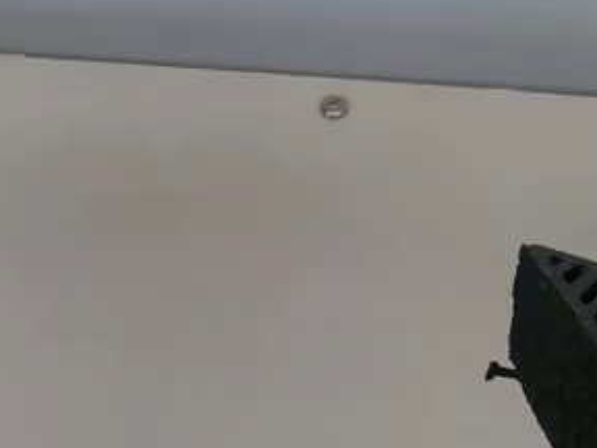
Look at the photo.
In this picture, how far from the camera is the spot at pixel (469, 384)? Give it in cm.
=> around 32.2 centimeters
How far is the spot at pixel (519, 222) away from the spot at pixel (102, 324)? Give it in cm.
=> around 18.6 centimeters
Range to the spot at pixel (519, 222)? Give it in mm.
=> around 357 millimeters
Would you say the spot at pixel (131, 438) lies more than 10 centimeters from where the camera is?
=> yes
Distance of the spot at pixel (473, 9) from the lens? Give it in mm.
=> around 402 millimeters
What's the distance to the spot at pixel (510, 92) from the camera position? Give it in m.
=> around 0.392 meters
